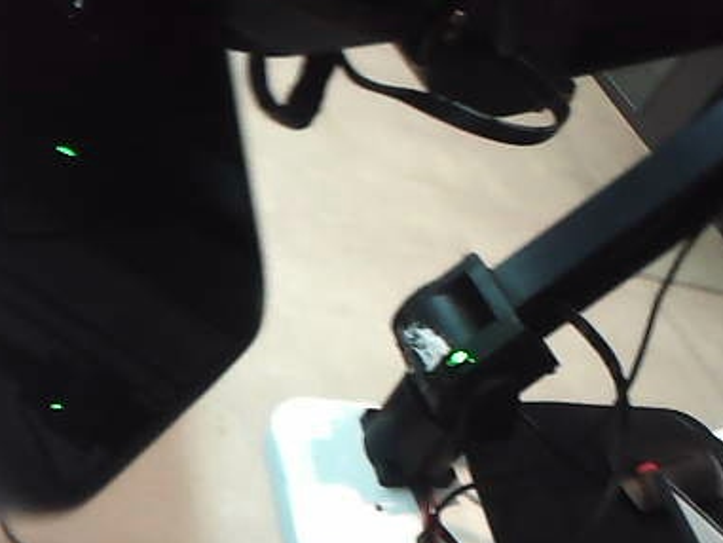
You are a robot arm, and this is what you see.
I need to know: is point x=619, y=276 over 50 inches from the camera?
No.
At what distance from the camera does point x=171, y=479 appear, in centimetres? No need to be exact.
140 centimetres.
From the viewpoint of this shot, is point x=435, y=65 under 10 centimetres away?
No.
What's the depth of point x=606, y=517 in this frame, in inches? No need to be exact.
23 inches.
